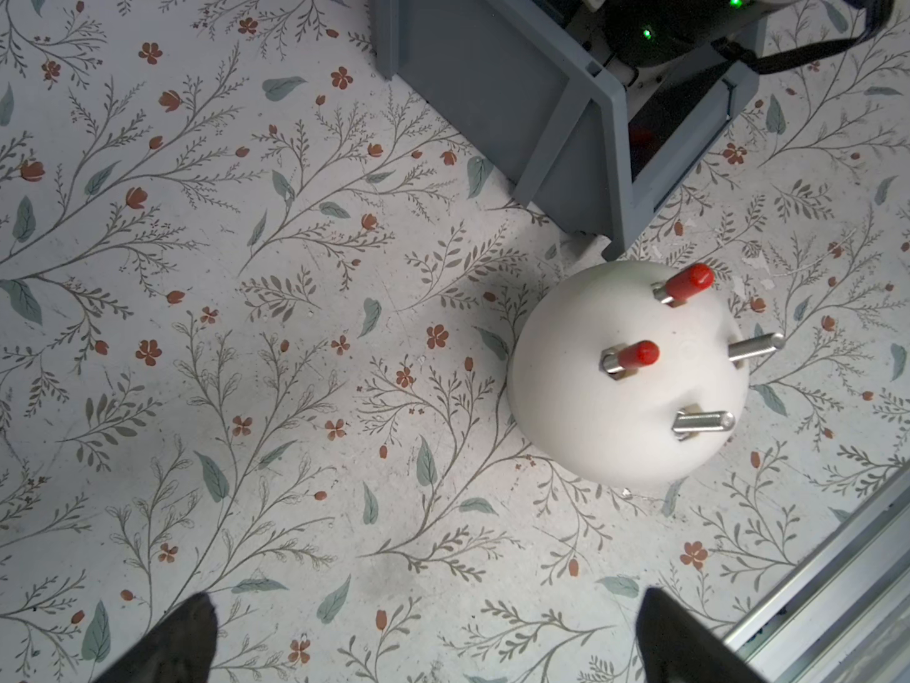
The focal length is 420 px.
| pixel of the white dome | (595, 420) |
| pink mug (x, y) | No pink mug visible. |
